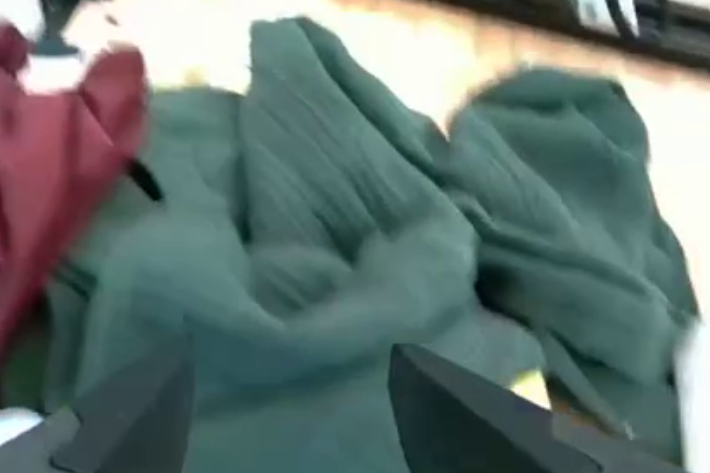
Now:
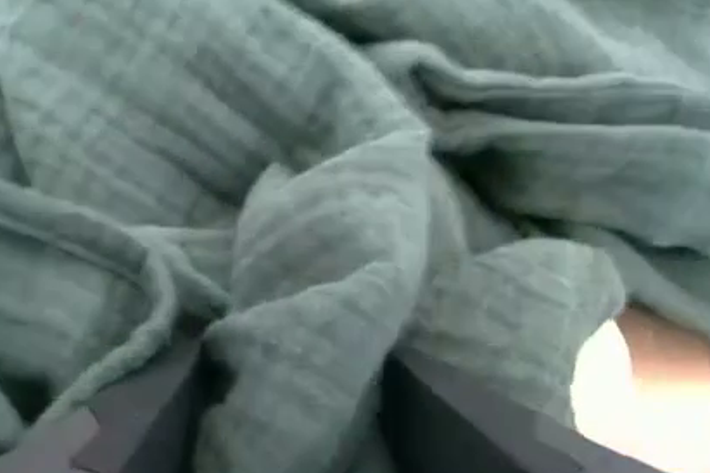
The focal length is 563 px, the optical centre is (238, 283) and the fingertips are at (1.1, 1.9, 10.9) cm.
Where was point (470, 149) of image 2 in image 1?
[488, 265]
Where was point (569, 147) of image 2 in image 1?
[541, 279]
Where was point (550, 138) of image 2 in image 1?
[532, 271]
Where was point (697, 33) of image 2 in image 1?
[628, 228]
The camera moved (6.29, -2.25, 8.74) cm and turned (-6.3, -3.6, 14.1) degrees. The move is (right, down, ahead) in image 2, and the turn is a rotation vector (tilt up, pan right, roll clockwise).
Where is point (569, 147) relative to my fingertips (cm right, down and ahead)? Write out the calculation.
Match in image 1: (541, 279)
Lens distortion: too large to triangulate
Depth ≈ 14.6 cm
Right of the camera = (x - centre x) * depth / focal length = (569 - 238) * 14.6 / 563 = 8.6 cm
Down from the camera = (y - centre y) * depth / focal length = (147 - 283) * 14.6 / 563 = -3.5 cm
From the fingertips = (right, down, depth) - fingertips = (8.6, -3.5, 14.6) - (1.1, 1.9, 10.9) = (7.5, -5.4, 3.7) cm
Would closing now pinch that exact spot? no
